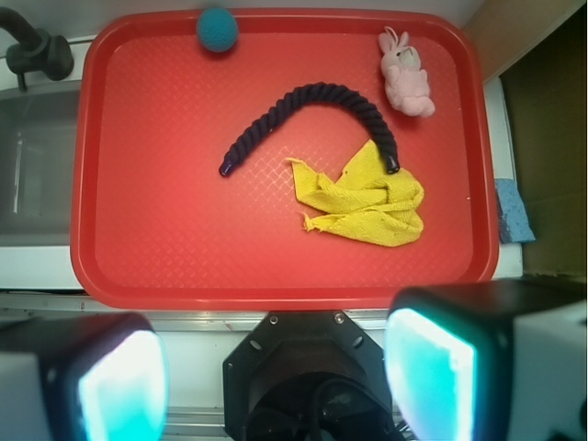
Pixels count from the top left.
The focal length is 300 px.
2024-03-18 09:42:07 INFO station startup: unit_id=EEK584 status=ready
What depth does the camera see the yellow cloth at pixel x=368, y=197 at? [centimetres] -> That's 27.4 centimetres.
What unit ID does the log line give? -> EEK584
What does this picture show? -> It shows a red tray seen from above, holding a teal ball, a pink toy bunny, a dark twisted rope and a yellow cloth.
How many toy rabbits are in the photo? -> There is one toy rabbit.
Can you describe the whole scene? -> A red tray sits next to a sink with a dark faucet on the left. On the tray are a teal ball, a pink toy bunny, a dark curved rope and a crumpled yellow cloth, and a blue sponge-like piece lies just off its right side. Parts of the gripper, with bright glowing patches, show along the bottom.
